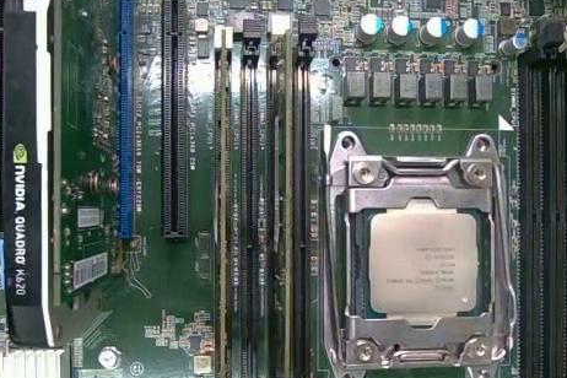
Operator: Is the processor at pixel (424,262) thinner than 33 millimetres across?
[A] Yes
[B] No
Robot: [B]
Operator: I need the processor at pixel (424,262) at the end latches at pixel (276,26). Do I move it left or right in the picture?
[A] right
[B] left
Robot: [B]
Operator: To get the end latches at pixel (276,26) to the processor at pixel (424,262), which way does it have to go in the frame: down or up?
[A] down
[B] up
Robot: [A]
